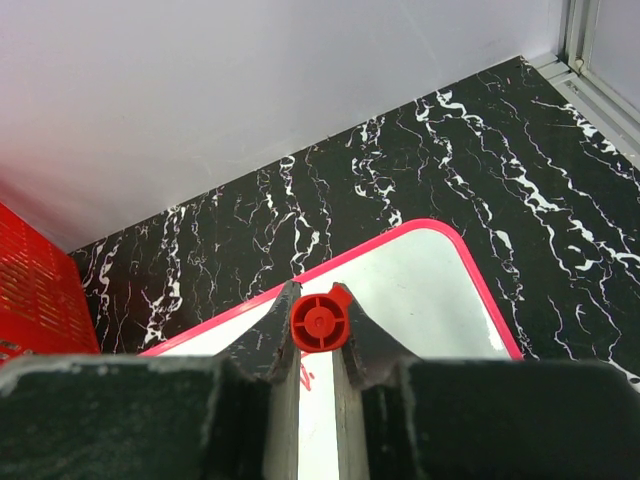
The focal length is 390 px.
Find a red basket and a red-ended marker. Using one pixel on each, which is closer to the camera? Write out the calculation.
Red basket: at (45, 319), depth ≈ 47.0 cm
Red-ended marker: at (321, 329), depth ≈ 9.8 cm
Compare the depths: 9.8 < 47.0
Closer: red-ended marker
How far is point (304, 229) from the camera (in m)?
0.528
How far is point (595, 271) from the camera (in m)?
0.360
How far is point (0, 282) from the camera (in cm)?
43.7
